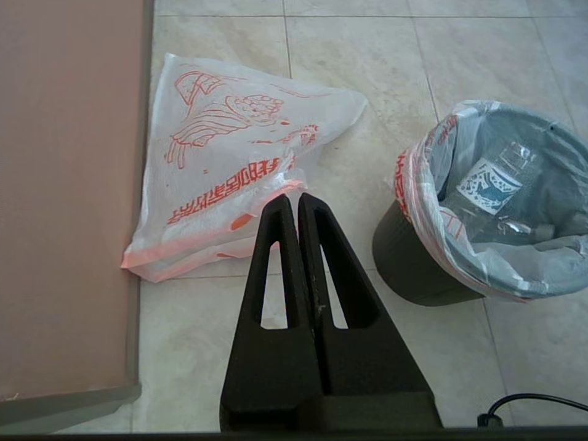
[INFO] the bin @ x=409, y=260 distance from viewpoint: 62 cm
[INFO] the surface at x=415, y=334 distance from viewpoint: 72 cm
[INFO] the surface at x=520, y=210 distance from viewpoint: 61 cm
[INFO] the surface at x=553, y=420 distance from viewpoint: 70 cm
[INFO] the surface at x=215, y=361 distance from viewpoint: 63 cm
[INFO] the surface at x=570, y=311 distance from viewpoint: 77 cm
